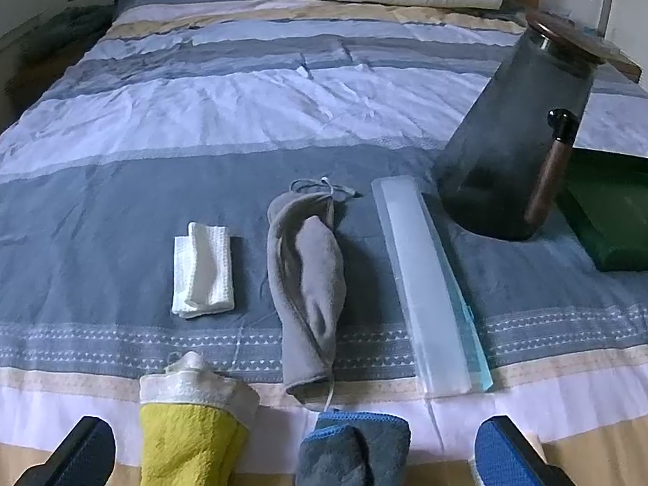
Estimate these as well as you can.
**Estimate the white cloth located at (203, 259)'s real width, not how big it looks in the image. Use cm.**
5.4cm

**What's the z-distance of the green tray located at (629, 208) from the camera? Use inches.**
18.0in

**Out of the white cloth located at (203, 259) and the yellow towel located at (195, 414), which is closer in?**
the yellow towel

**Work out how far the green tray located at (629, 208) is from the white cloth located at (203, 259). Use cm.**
56.9cm

